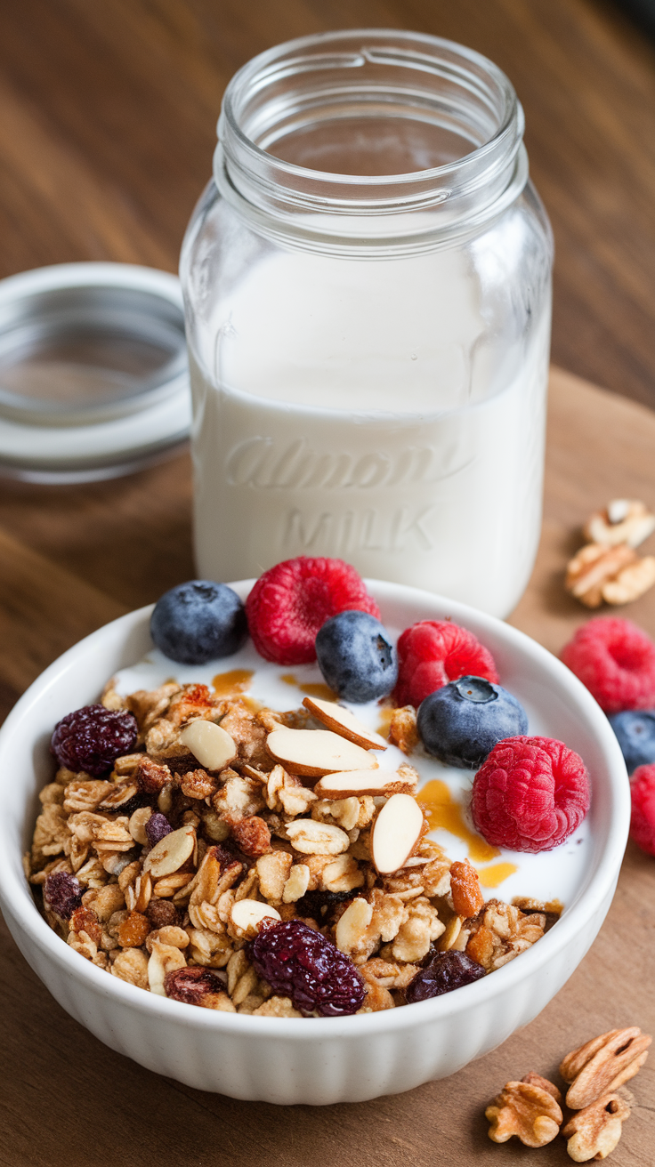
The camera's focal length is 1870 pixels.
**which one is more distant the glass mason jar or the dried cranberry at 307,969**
the glass mason jar

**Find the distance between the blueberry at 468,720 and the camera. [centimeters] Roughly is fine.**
roughly 37 cm

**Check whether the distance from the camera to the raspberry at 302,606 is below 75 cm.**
yes

